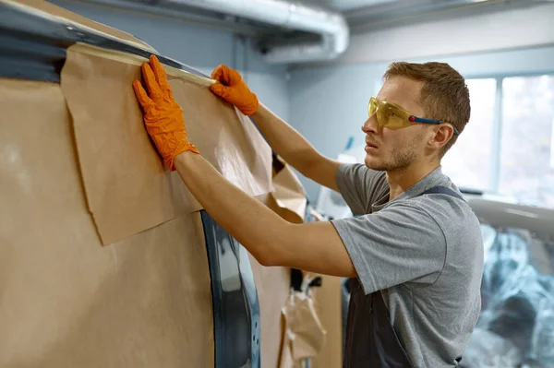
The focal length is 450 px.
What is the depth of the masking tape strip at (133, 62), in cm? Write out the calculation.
Opposite edges: (72, 45), (214, 82)
Actual size: about 25.2 cm
Size in pixels = sqrt((214 - 72)^2 + (82 - 45)^2) = 147 px
Distance from the camera = focal length * actual size / size in pixels = 450 * 25.2 / 147 = 77.1 cm
